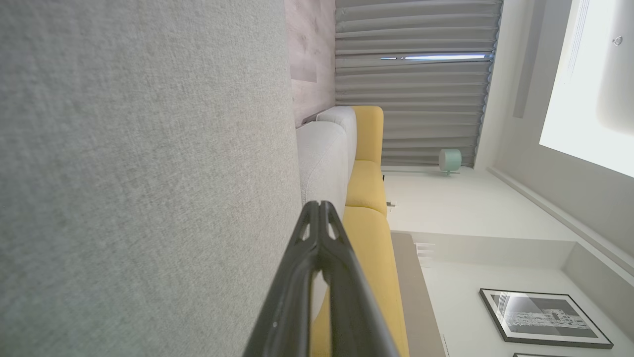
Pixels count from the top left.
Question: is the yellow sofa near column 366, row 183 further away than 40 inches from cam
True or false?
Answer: true

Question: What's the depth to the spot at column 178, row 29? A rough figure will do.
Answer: 5 inches

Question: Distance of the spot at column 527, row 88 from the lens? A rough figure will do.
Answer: 108 inches

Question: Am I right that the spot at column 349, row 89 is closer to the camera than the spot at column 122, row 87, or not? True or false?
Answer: false

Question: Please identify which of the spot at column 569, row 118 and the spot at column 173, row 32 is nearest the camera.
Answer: the spot at column 173, row 32

